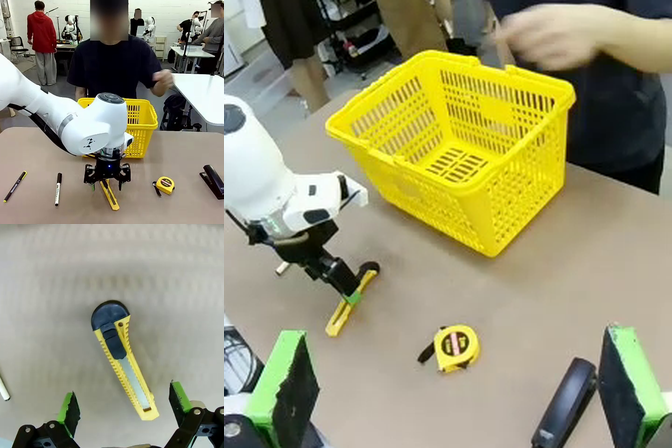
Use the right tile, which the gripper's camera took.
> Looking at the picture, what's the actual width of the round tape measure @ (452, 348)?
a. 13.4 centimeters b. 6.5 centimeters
b
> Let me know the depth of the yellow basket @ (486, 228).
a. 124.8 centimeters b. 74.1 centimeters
b
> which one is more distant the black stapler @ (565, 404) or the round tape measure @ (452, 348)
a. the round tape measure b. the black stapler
a
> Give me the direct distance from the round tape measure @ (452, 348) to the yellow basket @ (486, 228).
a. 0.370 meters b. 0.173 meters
b
